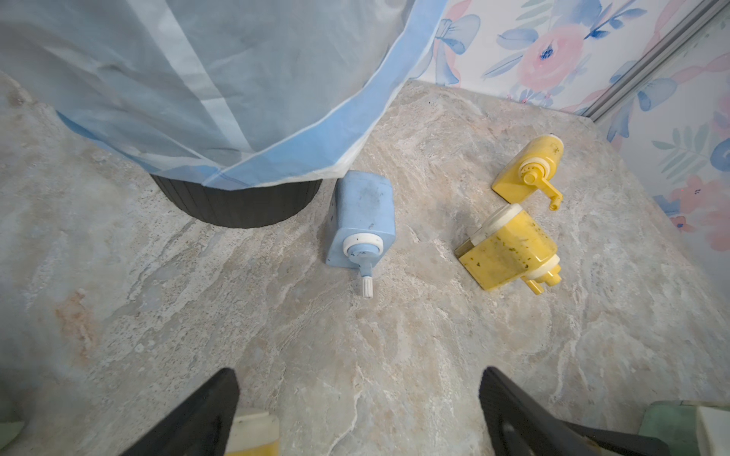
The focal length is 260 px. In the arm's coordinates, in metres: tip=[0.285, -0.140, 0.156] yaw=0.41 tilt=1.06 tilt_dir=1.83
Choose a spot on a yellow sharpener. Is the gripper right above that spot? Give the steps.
Yellow sharpener: at (253, 433)
Going straight down, the gripper lands at: (313, 393)
Error right in the picture ≈ -0.038 m
Error up in the picture ≈ -0.020 m
Picture right, in the arm's axes = (cos(yaw), sin(yaw)) = (cos(0.41), sin(0.41)) = (0.917, 0.399)
Picture up, in the arm's axes = (-sin(yaw), cos(yaw)) = (-0.399, 0.917)
Move = error right * picture right + error up * picture up = -0.038 * (0.917, 0.399) + (-0.020) * (-0.399, 0.917) = (-0.027, -0.034) m
New position = tip + move = (0.285, -0.140) + (-0.027, -0.034) = (0.258, -0.174) m
Distance to move = sqrt((-0.027)^2 + (-0.034)^2) = 0.043 m
Lined up (within 0.02 m)? 0.043 >= 0.02, so no
